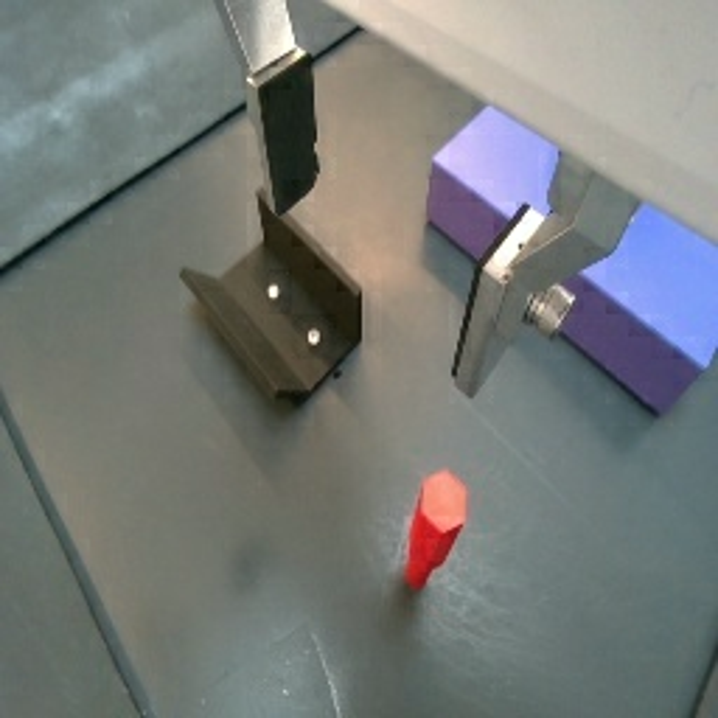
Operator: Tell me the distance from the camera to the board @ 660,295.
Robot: 31.0 centimeters
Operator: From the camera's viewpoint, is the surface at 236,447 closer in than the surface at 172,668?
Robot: no
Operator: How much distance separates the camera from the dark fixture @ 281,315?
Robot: 36.5 centimeters
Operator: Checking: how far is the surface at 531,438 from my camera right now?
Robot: 32.4 centimeters
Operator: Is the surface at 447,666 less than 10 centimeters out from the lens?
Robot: no
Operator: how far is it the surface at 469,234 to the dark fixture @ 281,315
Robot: 17.2 centimeters
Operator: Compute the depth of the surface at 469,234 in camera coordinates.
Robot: 38.5 centimeters
